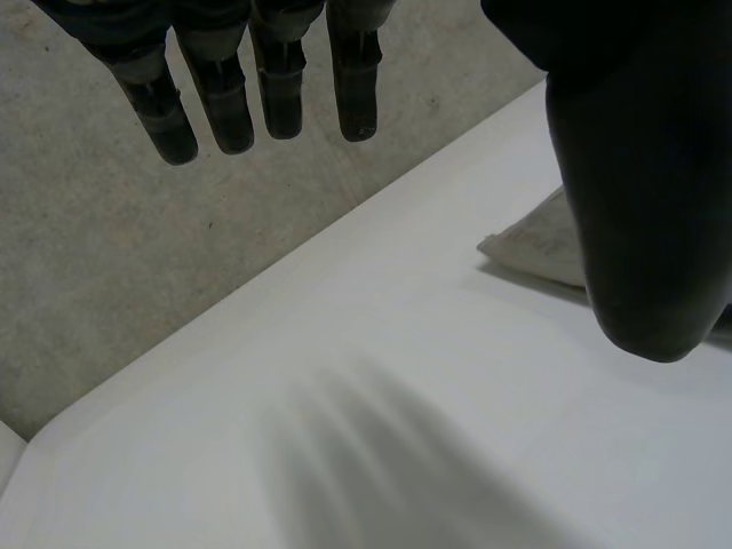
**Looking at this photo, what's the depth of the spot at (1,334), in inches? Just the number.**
22.2

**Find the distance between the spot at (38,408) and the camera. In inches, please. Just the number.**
23.4

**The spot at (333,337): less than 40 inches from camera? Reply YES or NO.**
YES.

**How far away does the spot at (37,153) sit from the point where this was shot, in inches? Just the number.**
21.4

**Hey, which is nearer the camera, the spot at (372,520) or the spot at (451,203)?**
spot at (372,520)

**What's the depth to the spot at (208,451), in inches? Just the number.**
14.3

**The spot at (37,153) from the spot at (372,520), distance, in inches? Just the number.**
22.9

